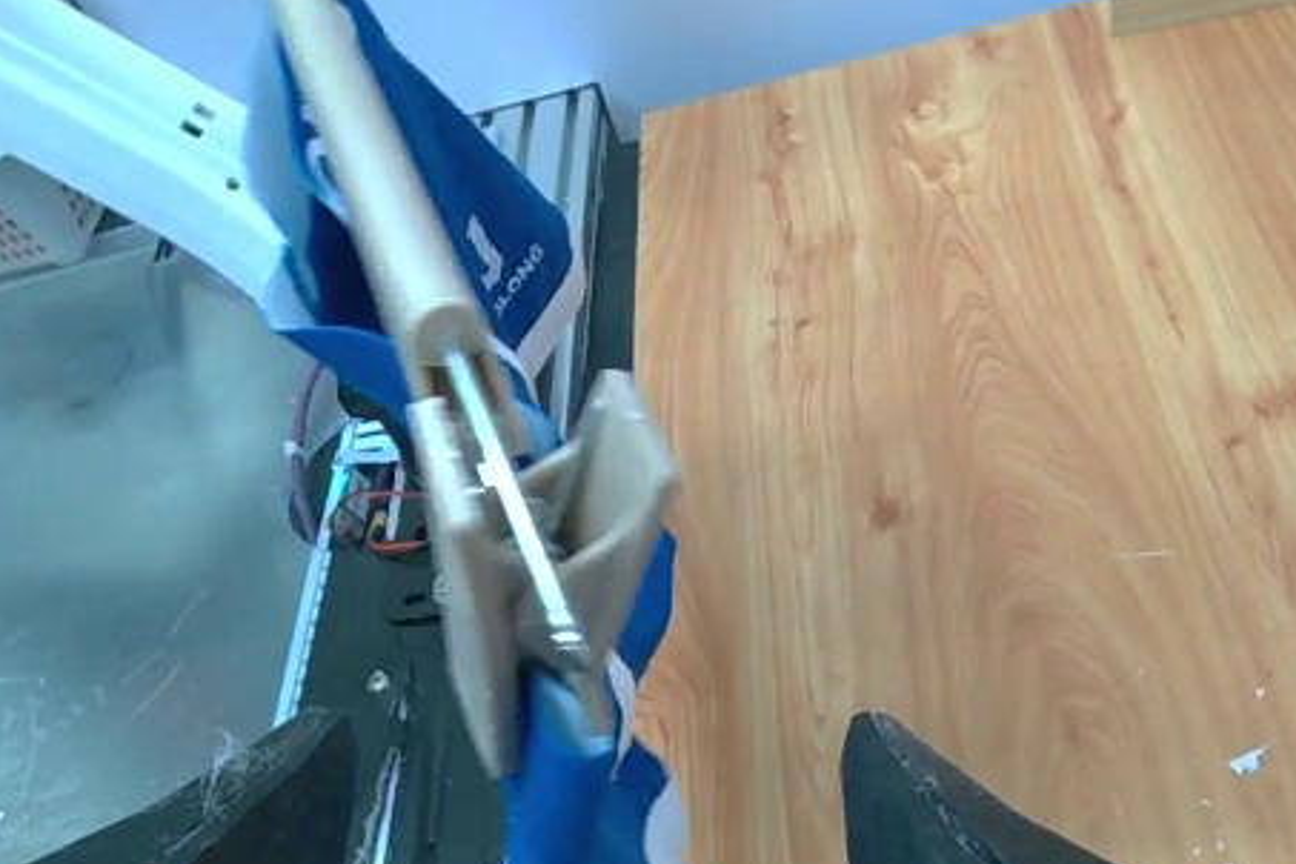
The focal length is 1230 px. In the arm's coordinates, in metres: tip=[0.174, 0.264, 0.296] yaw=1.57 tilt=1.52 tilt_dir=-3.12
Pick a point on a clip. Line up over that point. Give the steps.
Clip: pixel (602, 484)
Where the gripper would land: (597, 740)
Error right in the picture ≈ 0.007 m
Error up in the picture ≈ 0.021 m
Picture right, in the arm's axes = (cos(yaw), sin(yaw)) = (cos(1.57), sin(1.57)) = (0.001, 1.000)
Picture up, in the arm's axes = (-sin(yaw), cos(yaw)) = (-1.000, 0.001)
Move = error right × picture right + error up × picture up = 0.007 × (0.001, 1.000) + 0.021 × (-1.000, 0.001) = (-0.021, 0.007) m
New position = tip + move = (0.174, 0.264) + (-0.021, 0.007) = (0.153, 0.271) m
Distance to move = √((-0.021)² + 0.007²) = 0.022 m
Lined up before moving (within 0.02 m)? 0.022 ≥ 0.02, so no
